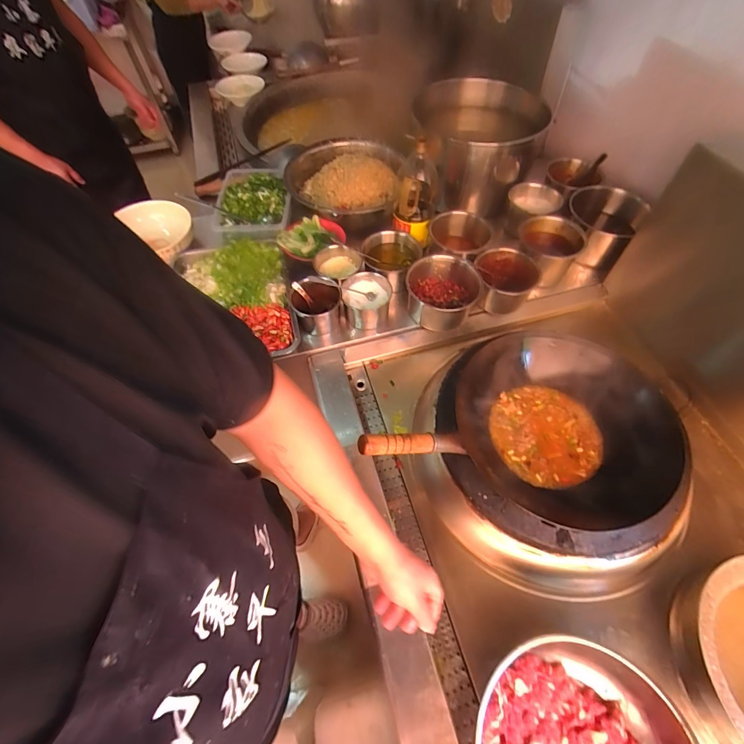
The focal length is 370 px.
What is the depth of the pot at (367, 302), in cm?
88.6
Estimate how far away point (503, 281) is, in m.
0.858
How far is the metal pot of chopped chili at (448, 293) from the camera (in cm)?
87.5
